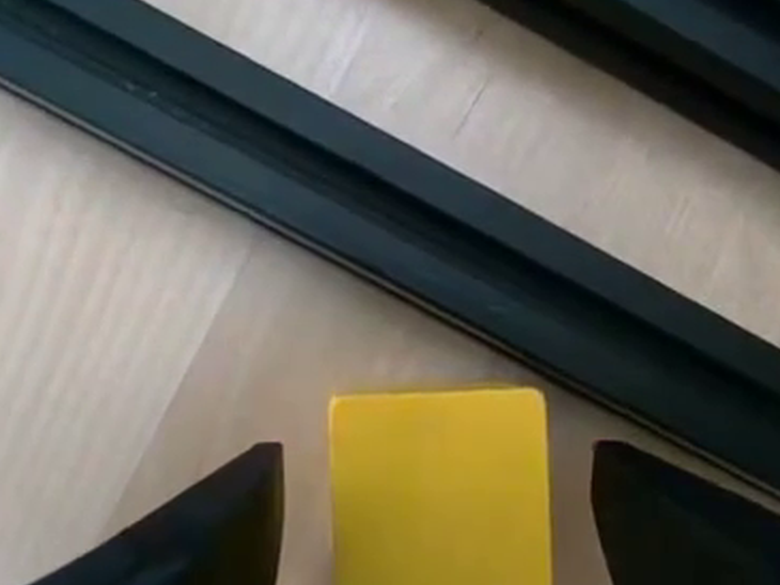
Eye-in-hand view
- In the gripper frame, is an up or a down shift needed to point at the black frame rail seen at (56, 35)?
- Up.
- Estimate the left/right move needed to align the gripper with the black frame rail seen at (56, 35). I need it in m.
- Left by 0.063 m.
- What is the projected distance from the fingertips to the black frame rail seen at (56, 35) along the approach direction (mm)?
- 23 mm.
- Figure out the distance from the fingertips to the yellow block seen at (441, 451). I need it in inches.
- 0.8 in.
